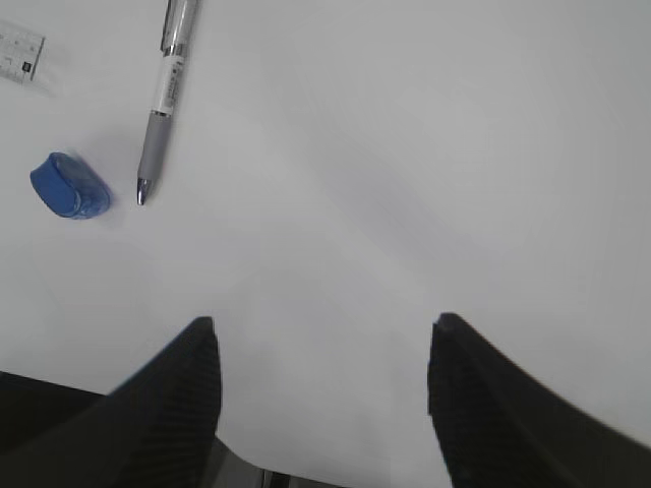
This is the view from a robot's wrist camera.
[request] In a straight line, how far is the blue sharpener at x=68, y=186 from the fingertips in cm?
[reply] About 20.8cm.
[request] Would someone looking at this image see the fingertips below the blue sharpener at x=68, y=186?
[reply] Yes.
